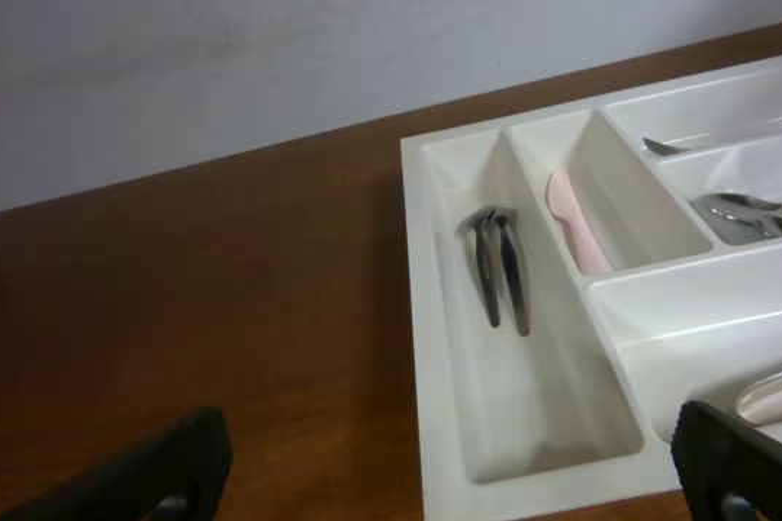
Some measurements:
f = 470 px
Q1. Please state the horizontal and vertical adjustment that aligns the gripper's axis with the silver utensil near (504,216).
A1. 38 millimeters right, then 59 millimeters down

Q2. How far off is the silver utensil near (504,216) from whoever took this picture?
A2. 372 millimeters

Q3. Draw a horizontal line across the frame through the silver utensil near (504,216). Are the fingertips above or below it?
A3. below

